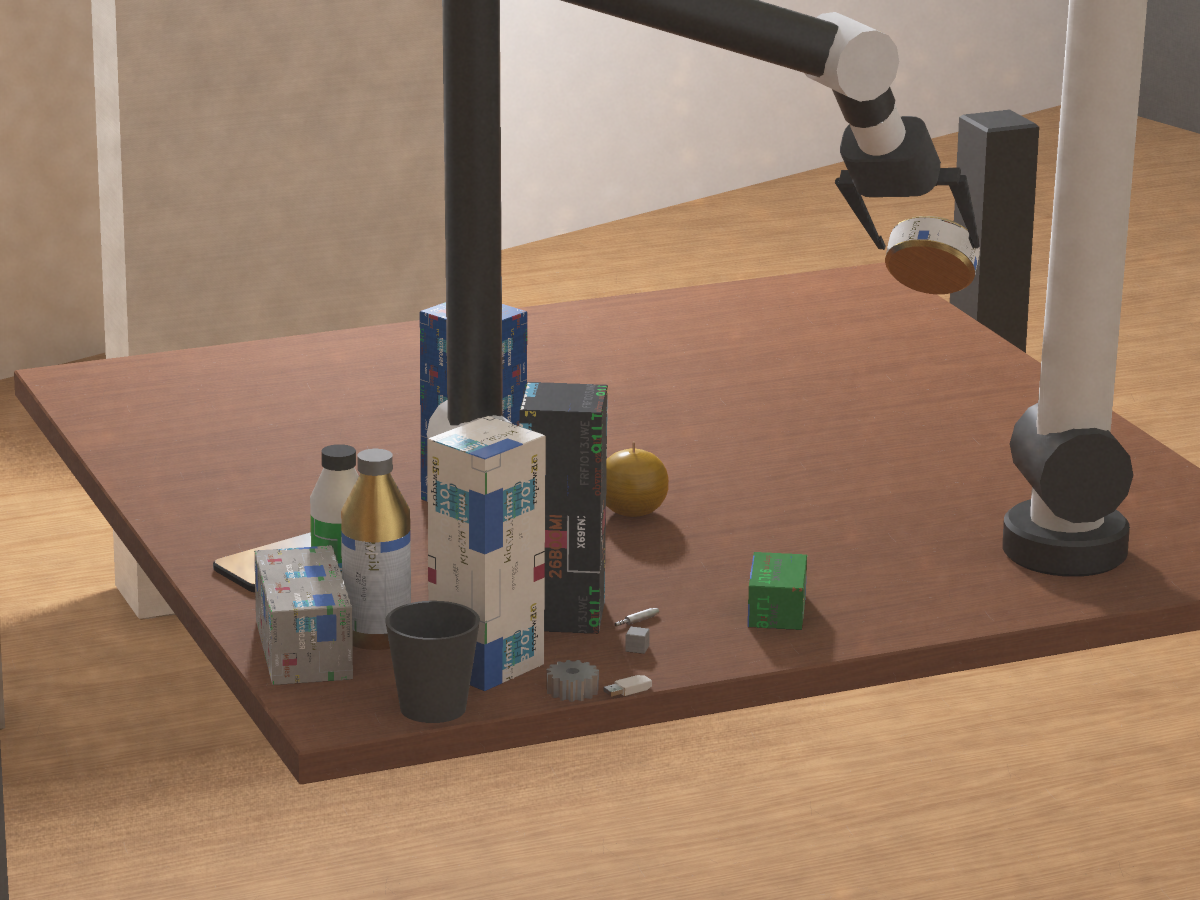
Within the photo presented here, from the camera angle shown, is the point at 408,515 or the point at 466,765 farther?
the point at 466,765

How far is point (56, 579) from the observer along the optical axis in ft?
15.928

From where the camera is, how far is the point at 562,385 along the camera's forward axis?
3085mm

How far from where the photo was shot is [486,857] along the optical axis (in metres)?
4.127

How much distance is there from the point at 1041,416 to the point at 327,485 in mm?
651

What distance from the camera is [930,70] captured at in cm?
681.2

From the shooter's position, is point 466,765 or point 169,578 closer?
point 169,578

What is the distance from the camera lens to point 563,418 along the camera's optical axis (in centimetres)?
302.9

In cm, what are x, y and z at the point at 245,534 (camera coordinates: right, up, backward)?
(-32.9, -7.8, -329.7)

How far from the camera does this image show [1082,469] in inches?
125.92

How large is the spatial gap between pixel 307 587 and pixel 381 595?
0.222ft

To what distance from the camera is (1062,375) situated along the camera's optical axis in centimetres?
318.6

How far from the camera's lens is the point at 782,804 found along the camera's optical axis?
13.979ft

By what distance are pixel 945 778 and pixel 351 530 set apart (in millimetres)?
1482

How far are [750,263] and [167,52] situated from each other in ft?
6.147

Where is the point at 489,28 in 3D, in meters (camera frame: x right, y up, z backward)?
(-0.093, 0.355, -2.991)

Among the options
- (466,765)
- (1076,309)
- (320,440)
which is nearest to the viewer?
(1076,309)
